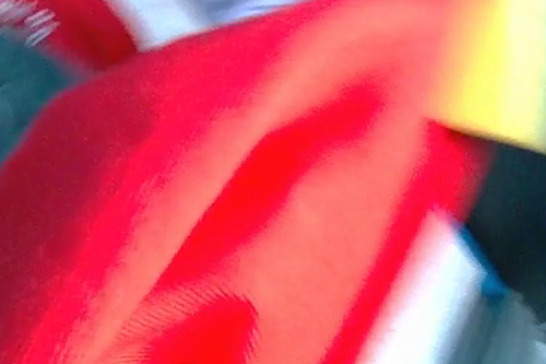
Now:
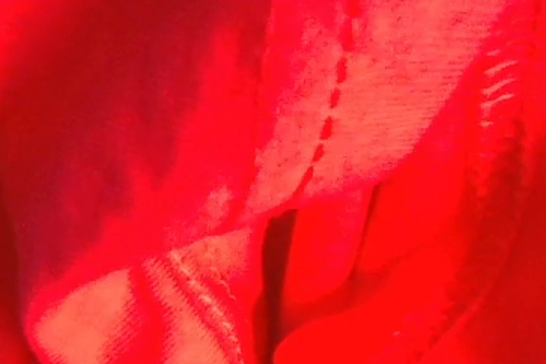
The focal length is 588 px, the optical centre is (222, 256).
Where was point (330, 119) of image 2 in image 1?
moved
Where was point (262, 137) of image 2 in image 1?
moved
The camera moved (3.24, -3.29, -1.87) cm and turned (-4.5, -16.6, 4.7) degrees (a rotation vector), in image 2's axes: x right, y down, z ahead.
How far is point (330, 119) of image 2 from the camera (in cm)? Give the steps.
In image 1: it moved, so can't triangulate
Depth by eye ≈ 6.5 cm
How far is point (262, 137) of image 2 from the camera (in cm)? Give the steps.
In image 1: it moved, so can't triangulate
Depth by eye ≈ 6.2 cm
